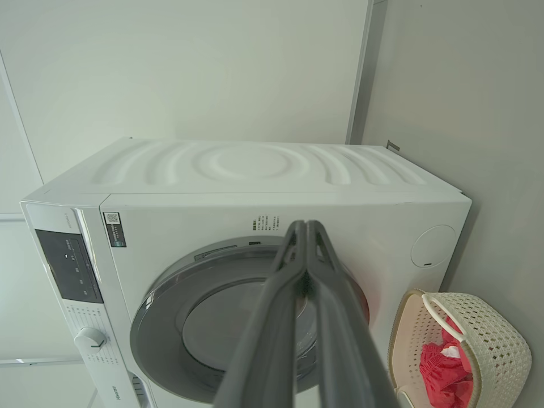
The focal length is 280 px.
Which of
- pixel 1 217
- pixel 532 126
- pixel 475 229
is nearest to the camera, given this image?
pixel 532 126

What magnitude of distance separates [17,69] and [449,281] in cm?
134.0

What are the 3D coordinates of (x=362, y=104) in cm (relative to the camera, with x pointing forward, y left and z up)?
(98.3, -32.0, 35.2)

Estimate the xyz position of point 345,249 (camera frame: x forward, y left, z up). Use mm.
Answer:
(494, -134, -83)

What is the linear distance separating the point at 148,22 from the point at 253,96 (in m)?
0.359

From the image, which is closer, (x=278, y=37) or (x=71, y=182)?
(x=71, y=182)

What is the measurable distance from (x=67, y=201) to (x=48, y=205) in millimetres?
27

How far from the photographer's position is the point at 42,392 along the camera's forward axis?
1.324 meters

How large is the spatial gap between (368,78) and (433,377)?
900 millimetres

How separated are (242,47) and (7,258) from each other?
1.216m

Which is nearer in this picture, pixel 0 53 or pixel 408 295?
pixel 408 295

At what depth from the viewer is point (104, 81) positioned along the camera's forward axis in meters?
0.928

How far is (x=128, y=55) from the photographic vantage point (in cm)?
90.7

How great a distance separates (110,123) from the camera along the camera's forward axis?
976mm

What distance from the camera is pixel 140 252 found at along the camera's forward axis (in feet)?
1.635

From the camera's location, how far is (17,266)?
1.155 meters

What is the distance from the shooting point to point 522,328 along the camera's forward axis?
0.419m

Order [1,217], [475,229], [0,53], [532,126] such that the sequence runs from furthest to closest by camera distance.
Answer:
[1,217]
[0,53]
[475,229]
[532,126]

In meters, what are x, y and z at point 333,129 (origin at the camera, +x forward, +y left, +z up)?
(1.006, -0.222, 0.269)

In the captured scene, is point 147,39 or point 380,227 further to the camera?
point 147,39

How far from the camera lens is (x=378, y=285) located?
53.0cm

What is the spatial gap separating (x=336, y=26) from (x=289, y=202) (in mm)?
707

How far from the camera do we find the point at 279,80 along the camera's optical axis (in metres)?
0.945
